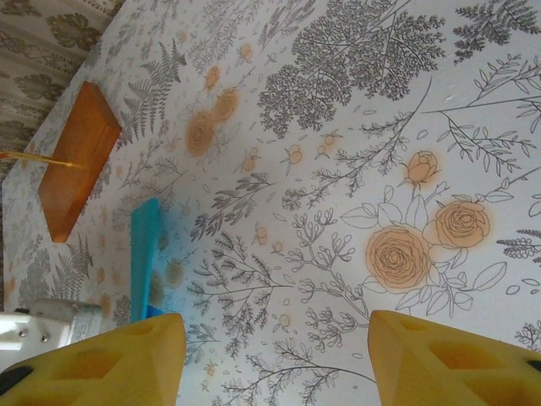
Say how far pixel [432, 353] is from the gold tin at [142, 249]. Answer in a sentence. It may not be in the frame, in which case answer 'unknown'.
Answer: unknown
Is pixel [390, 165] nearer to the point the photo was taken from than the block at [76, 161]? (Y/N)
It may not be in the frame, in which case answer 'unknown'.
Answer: Y.
